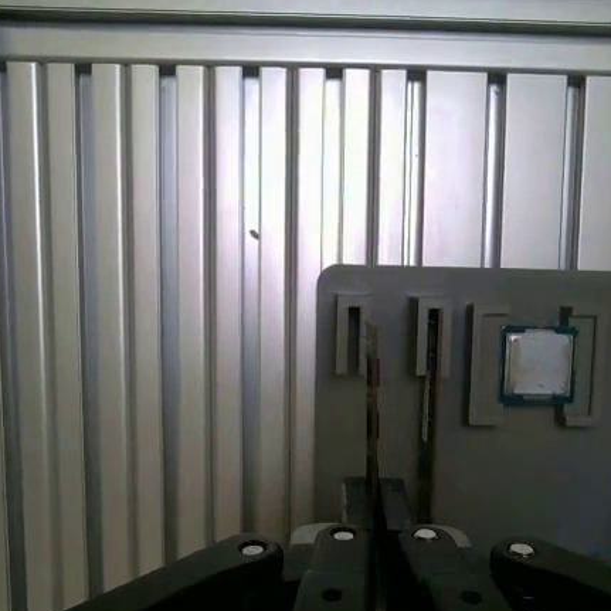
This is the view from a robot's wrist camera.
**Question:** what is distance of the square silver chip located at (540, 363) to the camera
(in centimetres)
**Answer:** 26.2

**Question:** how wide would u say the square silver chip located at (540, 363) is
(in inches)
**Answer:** 1.4

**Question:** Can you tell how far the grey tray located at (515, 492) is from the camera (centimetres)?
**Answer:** 28.0

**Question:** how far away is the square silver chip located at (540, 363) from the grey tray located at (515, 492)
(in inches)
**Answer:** 2.7

